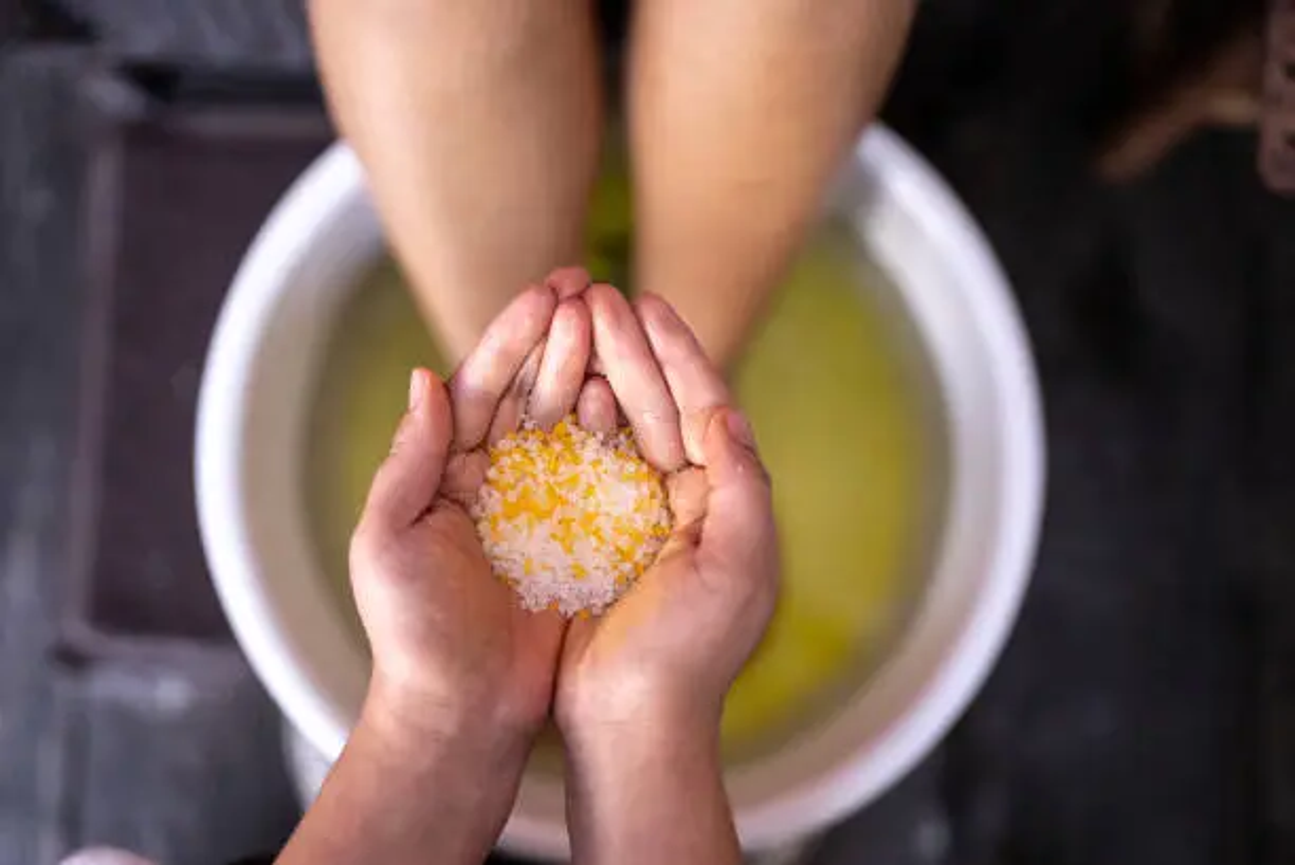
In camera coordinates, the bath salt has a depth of 71 centimeters.
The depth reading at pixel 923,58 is 95 centimeters.
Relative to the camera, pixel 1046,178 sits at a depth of 95 centimeters.
